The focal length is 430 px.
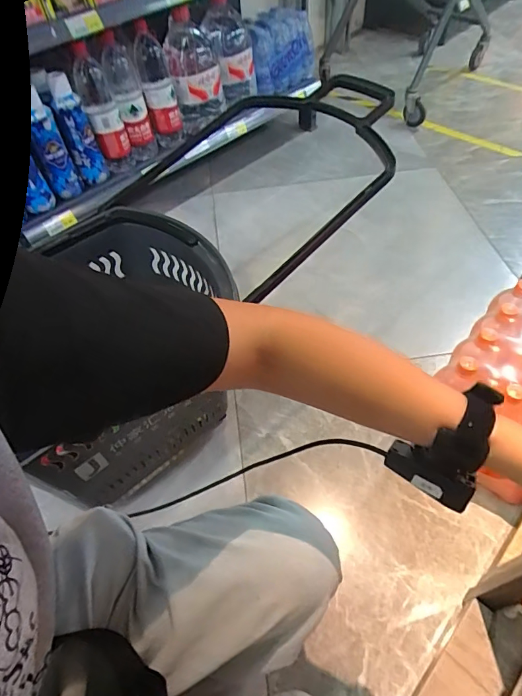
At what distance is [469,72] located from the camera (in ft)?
7.093

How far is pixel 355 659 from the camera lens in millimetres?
696

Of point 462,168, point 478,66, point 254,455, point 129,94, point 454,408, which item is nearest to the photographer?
point 454,408

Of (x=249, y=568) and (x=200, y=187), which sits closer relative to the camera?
(x=249, y=568)

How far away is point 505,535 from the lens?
31.20 inches

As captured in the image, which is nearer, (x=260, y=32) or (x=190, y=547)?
(x=190, y=547)

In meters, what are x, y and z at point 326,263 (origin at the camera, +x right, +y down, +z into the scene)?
(0.191, -0.246, 1.253)

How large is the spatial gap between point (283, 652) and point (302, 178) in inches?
59.88

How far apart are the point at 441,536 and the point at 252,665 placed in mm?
497

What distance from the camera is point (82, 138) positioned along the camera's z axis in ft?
3.852

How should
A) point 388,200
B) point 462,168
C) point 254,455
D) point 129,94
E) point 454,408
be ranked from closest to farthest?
point 454,408 → point 254,455 → point 129,94 → point 388,200 → point 462,168

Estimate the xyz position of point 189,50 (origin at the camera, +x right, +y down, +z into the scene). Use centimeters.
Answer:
(-21.9, -90.9, 131.8)

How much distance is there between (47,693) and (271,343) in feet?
1.208

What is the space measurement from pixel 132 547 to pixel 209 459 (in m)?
0.484

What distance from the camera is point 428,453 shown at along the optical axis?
326 millimetres

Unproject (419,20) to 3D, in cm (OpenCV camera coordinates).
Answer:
(82.0, -169.6, 223.6)

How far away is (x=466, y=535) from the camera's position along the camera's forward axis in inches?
30.95

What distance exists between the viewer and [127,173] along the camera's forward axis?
131.9 centimetres

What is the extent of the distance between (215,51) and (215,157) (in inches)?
13.60

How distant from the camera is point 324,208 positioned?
4.539ft

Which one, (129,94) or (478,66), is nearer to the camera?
(129,94)

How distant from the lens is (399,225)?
1.437 m

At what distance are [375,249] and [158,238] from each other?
2.584ft
